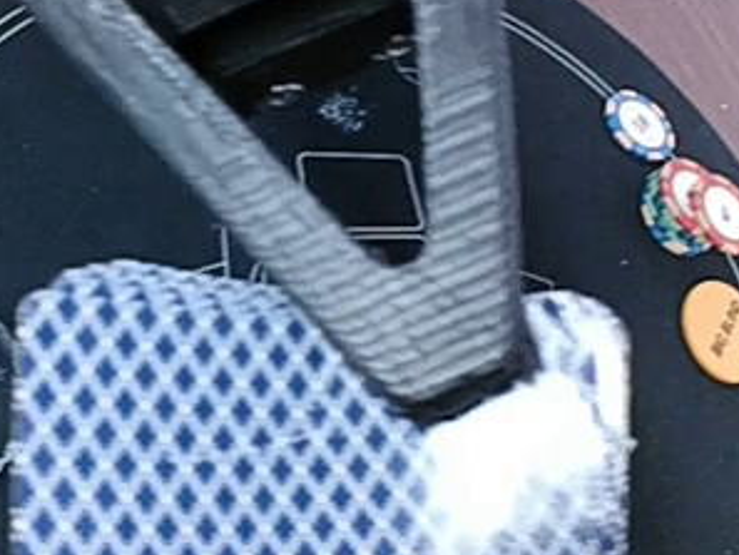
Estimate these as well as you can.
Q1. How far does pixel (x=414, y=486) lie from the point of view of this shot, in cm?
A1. around 8.5 centimeters

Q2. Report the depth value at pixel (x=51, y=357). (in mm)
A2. around 82 millimeters

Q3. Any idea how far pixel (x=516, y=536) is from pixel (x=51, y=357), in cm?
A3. around 5.1 centimeters

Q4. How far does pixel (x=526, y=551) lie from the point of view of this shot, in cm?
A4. around 8.3 centimeters

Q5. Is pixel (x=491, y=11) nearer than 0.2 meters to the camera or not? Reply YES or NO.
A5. YES

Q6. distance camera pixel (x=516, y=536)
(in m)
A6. around 0.083 meters

